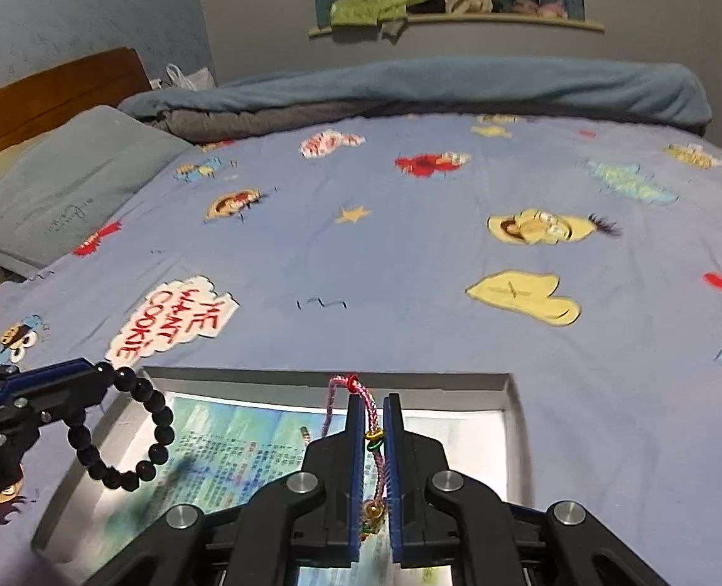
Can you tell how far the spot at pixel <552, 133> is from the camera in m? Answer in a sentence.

In this image, the depth of the spot at pixel <552, 133> is roughly 0.705 meters.

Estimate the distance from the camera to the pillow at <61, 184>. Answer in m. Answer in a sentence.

Measured from the camera, the pillow at <61, 184> is 0.714 meters away.

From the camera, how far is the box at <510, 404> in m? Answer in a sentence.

The box at <510, 404> has a depth from the camera of 0.205 meters.

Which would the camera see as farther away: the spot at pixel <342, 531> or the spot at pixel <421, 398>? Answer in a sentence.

Of the two, the spot at pixel <342, 531> and the spot at pixel <421, 398>, the farther is the spot at pixel <421, 398>.

